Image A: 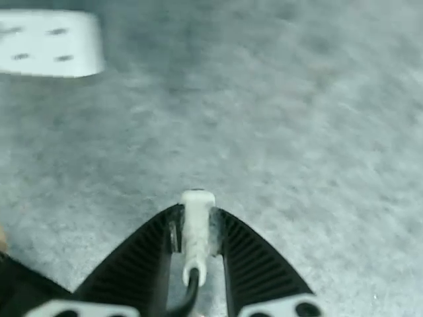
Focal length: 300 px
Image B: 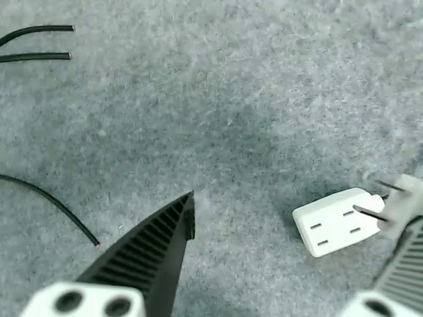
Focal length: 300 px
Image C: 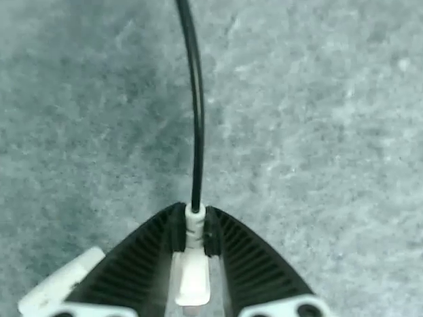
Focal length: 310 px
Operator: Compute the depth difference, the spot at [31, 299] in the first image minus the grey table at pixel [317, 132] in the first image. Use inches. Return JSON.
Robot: {"answer_in": 1.1}
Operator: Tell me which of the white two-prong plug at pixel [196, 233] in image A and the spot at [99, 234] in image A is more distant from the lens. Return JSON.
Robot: {"answer": "spot at [99, 234] in image A"}
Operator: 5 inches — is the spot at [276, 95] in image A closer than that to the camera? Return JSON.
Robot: {"answer": false}
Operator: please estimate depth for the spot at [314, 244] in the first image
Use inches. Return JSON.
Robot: {"answer_in": 8.1}
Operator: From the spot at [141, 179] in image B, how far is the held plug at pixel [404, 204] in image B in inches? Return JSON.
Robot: {"answer_in": 6.6}
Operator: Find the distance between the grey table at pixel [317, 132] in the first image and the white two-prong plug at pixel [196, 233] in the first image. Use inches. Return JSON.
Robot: {"answer_in": 3.9}
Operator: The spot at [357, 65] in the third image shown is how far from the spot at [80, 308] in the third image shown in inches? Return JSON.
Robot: {"answer_in": 5.8}
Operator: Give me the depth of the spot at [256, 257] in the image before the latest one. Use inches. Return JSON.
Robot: {"answer_in": 8.4}
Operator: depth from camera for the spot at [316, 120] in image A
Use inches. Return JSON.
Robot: {"answer_in": 6.8}
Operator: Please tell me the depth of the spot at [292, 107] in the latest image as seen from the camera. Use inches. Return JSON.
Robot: {"answer_in": 5.9}
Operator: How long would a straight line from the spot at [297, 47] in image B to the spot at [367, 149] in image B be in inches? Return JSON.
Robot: {"answer_in": 3.4}
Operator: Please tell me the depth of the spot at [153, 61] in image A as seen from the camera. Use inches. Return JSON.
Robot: {"answer_in": 6.3}
